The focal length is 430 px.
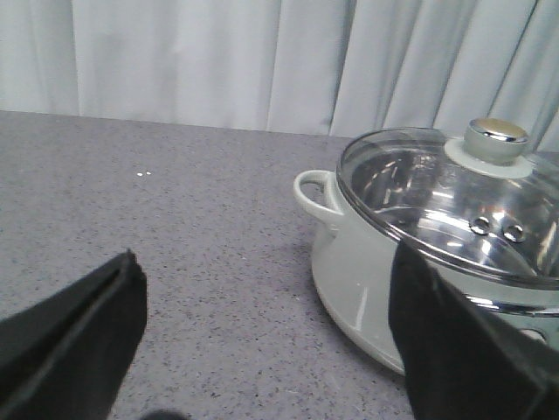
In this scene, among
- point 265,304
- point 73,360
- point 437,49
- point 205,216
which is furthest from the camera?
point 437,49

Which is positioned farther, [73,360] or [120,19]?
[120,19]

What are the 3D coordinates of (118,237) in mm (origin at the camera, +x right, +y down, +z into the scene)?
(-178, 51, 472)

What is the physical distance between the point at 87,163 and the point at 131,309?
1.834 feet

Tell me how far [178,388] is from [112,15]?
541mm

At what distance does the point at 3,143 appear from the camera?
2.048 feet

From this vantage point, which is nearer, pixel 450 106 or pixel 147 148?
pixel 147 148

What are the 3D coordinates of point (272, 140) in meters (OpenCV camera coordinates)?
(-0.013, -0.086, 0.736)

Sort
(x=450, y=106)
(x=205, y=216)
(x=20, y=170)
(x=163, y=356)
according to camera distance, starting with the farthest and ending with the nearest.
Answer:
1. (x=450, y=106)
2. (x=20, y=170)
3. (x=205, y=216)
4. (x=163, y=356)

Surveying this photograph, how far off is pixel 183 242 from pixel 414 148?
270 millimetres

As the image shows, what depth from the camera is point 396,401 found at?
13.41 inches

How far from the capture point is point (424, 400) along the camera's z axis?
9.3 cm

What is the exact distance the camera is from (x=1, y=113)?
27.87 inches

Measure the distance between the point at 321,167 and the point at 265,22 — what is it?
0.240 meters

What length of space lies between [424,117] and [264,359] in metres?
0.578

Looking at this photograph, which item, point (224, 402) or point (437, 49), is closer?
point (224, 402)

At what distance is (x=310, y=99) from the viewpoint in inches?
29.21

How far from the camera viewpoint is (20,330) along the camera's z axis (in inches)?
2.85

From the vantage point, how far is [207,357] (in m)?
0.355

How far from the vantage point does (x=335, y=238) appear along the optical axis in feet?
1.166

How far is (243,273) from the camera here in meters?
0.446

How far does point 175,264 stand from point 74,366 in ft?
1.242

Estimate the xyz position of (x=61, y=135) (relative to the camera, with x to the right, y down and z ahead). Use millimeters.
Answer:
(-337, -85, 665)
